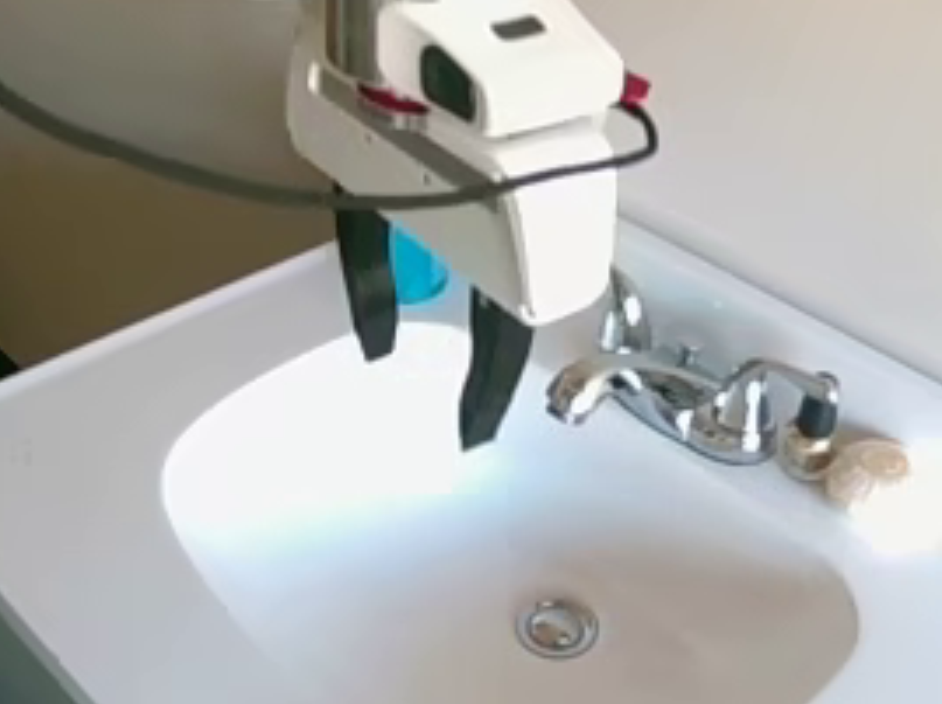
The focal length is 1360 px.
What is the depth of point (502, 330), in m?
0.571
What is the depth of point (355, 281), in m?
0.658
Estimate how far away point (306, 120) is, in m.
0.635
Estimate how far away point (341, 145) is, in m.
0.613
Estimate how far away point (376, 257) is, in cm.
64.5
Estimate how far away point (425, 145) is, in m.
0.557
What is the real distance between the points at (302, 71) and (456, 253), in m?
0.132
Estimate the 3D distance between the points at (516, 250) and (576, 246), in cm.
2.3
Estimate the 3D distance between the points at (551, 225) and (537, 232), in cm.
0.7
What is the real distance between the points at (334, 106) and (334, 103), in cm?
0.2
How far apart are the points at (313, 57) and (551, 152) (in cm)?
16.0
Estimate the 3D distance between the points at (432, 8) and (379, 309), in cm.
19.5
